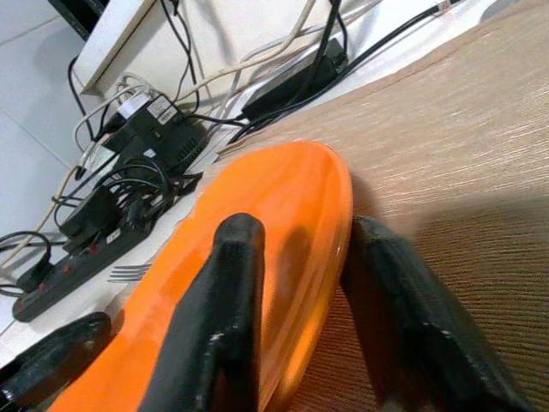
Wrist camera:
1. From this vantage point, how far off is pixel (73, 154)? Use m. Round it.
0.66
2. Distance, pixel (242, 308) to pixel (436, 40)? Use m. Round it.
0.30
3. From the camera, how far is pixel (436, 40)? Use m. Round it.
0.28
4. Pixel (439, 15) vs pixel (315, 194): is the first one farther from the camera?
yes
5. Camera-wise, pixel (242, 308) or pixel (44, 390), which is closer?
pixel (242, 308)
6. How far back from the lens is pixel (187, 199)? Use m. Round it.
0.42
